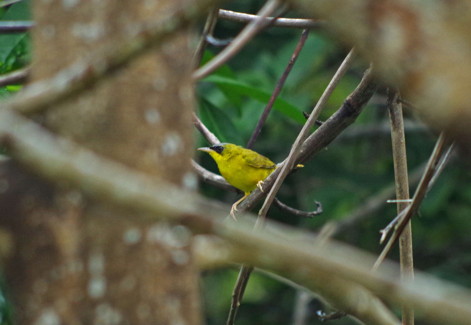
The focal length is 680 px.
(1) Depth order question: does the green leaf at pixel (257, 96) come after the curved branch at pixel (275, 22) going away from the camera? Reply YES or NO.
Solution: YES
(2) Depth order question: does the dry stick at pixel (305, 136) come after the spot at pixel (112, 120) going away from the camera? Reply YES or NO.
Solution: YES
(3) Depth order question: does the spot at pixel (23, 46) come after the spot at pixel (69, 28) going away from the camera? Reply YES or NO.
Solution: YES
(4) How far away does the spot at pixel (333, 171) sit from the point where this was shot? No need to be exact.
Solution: 1268 millimeters
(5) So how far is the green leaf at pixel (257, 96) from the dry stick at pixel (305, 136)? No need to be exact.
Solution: 267 millimeters
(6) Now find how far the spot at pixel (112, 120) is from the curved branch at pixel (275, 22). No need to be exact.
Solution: 299 millimeters
